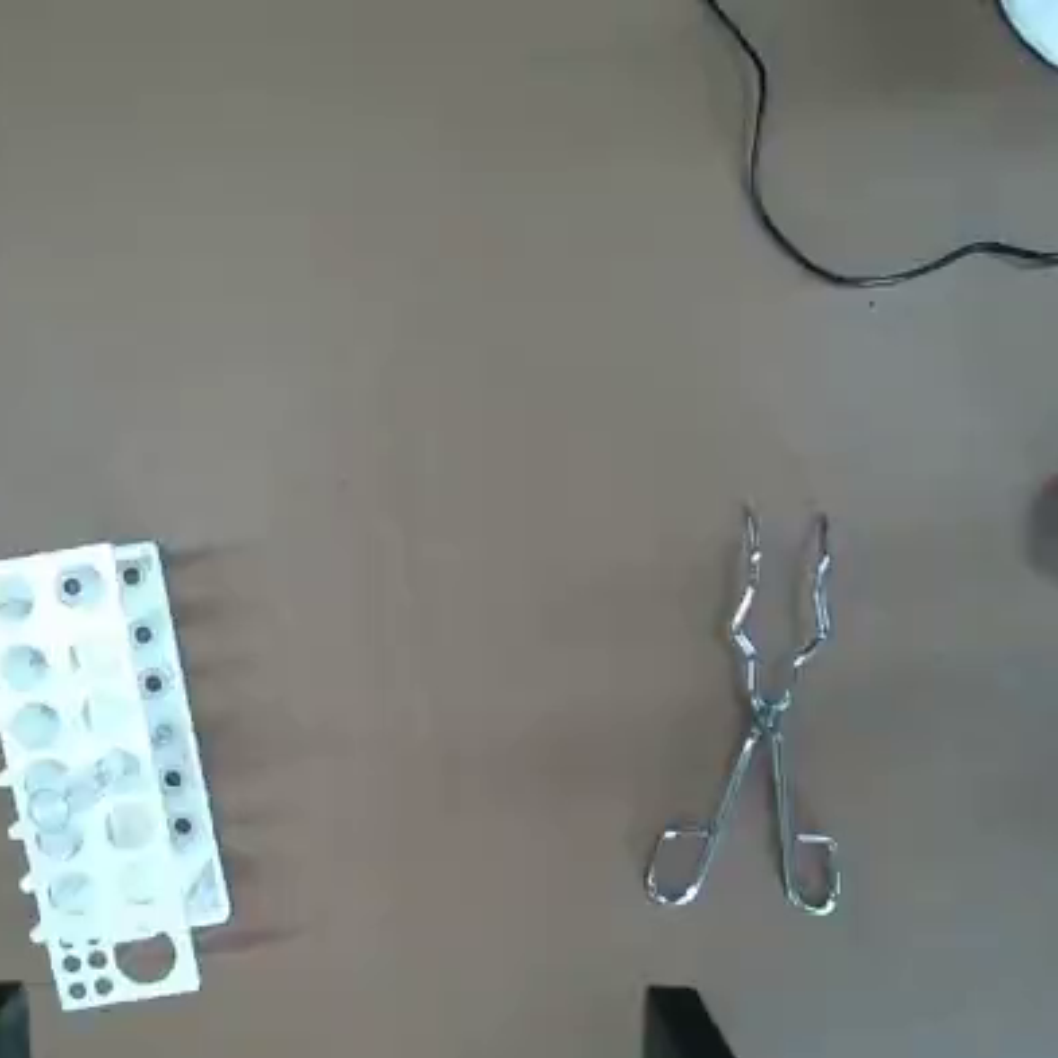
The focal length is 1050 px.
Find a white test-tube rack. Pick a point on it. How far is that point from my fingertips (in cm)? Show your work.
Where the fingertips would meet: at (345, 1000), depth ≈ 15.6 cm
White test-tube rack: at (98, 773), depth ≈ 49.7 cm
Ahead = object depth - fingertip depth = 49.7 - 15.6 = 34.1 cm
Right of the fingertips ≈ -13.5 cm
Down from the fingertips ≈ 0.3 cm
Straight-line distance = √(ahead² + right² + down²) = √(34.1² + (-13.5)² + 0.3²) = 36.7 cm
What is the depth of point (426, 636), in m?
0.583
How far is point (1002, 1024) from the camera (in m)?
0.612
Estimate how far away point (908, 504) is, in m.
0.573
